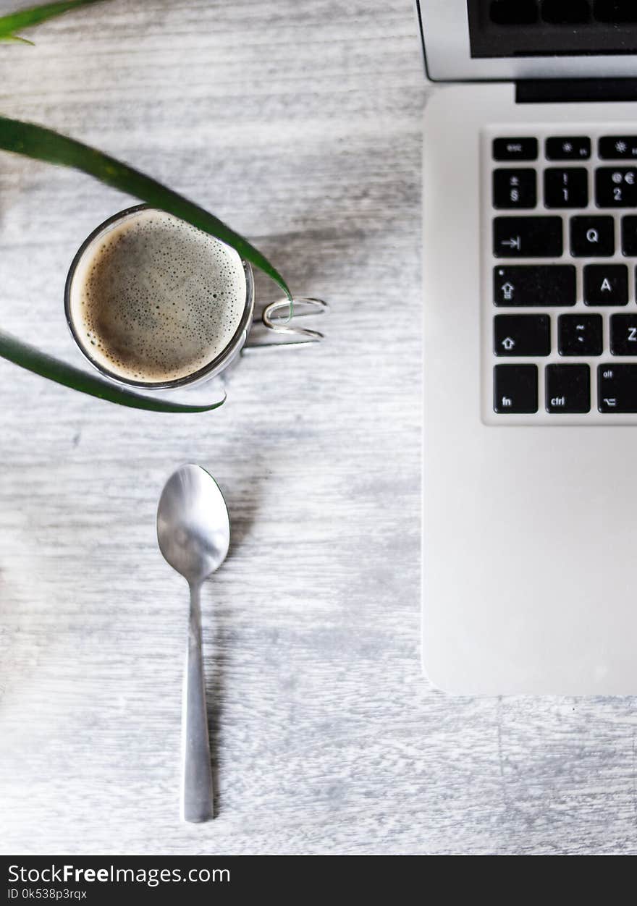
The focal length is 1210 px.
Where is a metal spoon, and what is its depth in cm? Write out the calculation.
Pixel: (195, 561)
Edge pixels: (192, 466), (197, 819)
Span in the image = √((197 − 192)² + (819 − 466)²) = 353 px
Actual span ≈ 13.4 cm
Depth = focal length × actual span ÷ span in the image = 1210 × 13.4 ÷ 353 = 45.9 cm
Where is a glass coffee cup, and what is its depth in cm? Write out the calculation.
Pixel: (168, 302)
Edge pixels: (66, 279), (322, 337)
Span in the image = √((322 − 66)² + (337 − 279)²) = 262 px
Actual span ≈ 9.5 cm
Depth = focal length × actual span ÷ span in the image = 1210 × 9.5 ÷ 262 = 43.9 cm
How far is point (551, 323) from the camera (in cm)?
41.8
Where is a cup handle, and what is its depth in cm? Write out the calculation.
Pixel: (287, 323)
Edge pixels: (244, 346), (328, 305)
Span in the image = √((328 − 244)² + (346 − 305)²) = 93 px
Actual span ≈ 3.5 cm
Depth = focal length × actual span ÷ span in the image = 1210 × 3.5 ÷ 93 = 45.5 cm
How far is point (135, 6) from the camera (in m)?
0.469
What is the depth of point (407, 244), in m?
0.463
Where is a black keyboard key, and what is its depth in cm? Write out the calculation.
Pixel: (533, 286)
Edge pixels: (493, 286), (575, 284)
Span in the image = √((575 − 493)² + (286 − 284)²) = 82 px
Actual span ≈ 2.8 cm
Depth = focal length × actual span ÷ span in the image = 1210 × 2.8 ÷ 82 = 41.3 cm
